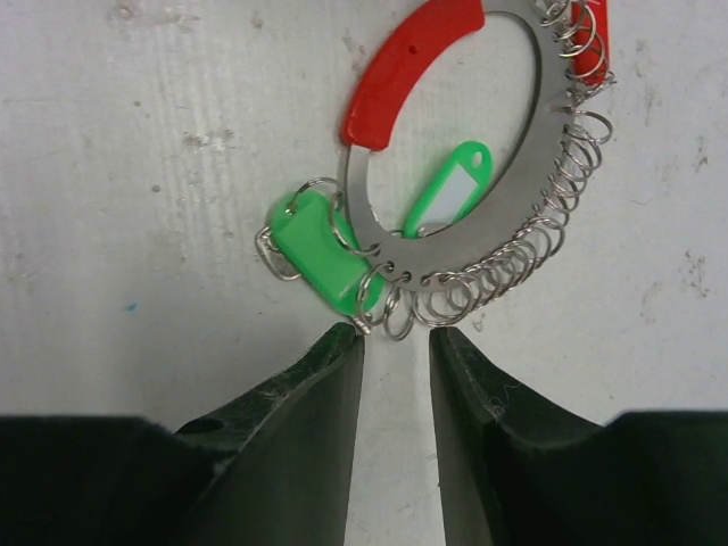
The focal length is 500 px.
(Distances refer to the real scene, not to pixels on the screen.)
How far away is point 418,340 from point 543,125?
10.8cm

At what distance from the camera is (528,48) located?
20.3cm

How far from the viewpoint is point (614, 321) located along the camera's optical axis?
0.811 ft

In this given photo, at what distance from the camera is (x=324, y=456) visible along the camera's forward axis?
0.298ft

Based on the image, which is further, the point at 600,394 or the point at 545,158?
the point at 600,394

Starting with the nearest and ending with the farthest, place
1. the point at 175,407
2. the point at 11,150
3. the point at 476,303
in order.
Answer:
the point at 11,150
the point at 175,407
the point at 476,303

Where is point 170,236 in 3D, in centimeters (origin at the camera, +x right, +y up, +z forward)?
(-5.6, 1.1, 14.8)

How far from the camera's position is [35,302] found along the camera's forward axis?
0.442 ft

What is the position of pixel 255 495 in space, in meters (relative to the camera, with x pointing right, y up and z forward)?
(-0.012, -0.024, 0.055)

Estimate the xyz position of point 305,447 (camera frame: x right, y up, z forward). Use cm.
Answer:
(-0.9, -2.6, 7.4)

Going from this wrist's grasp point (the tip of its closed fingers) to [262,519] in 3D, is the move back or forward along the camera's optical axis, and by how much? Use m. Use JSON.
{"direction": "back", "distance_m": 0.089}

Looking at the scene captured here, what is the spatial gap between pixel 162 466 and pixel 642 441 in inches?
1.37

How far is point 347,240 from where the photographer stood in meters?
0.167

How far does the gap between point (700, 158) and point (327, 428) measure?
28.5 centimetres

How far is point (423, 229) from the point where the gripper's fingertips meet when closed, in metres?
0.049

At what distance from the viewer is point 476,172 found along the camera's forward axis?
18.7 centimetres

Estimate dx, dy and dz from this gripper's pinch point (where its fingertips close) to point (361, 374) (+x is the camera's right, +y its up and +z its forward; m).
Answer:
(-0.010, -0.017, 0.023)

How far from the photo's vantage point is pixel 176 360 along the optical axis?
152mm

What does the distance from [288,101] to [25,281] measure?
0.089m

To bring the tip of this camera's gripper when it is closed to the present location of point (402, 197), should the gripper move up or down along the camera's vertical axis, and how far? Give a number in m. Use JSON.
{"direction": "up", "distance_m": 0.046}

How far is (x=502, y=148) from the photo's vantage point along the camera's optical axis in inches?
7.94

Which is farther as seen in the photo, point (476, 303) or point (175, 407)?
point (476, 303)

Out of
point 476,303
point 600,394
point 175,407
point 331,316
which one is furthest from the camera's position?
point 600,394

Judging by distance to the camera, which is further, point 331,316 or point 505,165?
point 505,165

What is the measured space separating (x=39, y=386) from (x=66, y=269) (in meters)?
0.032

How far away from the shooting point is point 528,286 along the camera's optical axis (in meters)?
0.215

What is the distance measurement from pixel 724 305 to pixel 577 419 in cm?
29.6
